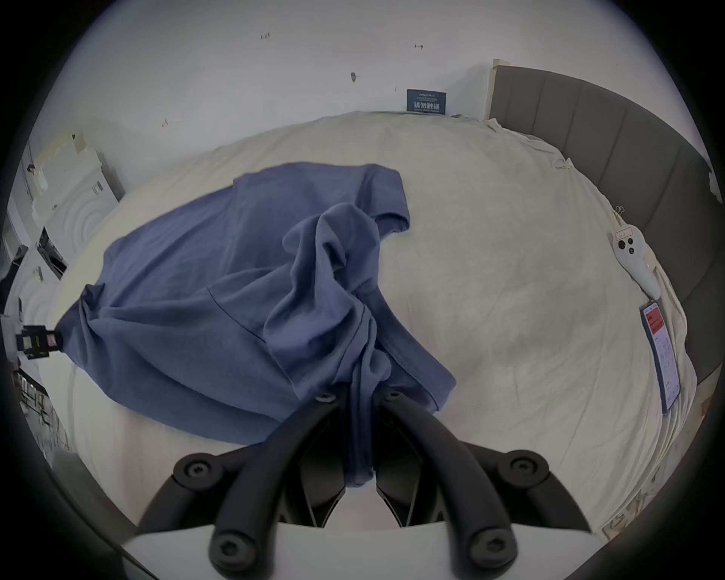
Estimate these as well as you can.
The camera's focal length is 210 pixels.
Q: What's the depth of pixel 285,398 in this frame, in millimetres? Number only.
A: 128
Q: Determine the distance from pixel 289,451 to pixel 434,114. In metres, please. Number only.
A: 1.121
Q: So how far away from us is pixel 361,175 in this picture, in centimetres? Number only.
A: 23.1
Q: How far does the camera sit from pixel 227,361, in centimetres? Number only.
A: 14.2
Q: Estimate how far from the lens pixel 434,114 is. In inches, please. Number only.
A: 28.1
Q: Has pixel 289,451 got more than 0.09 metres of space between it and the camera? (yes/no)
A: no
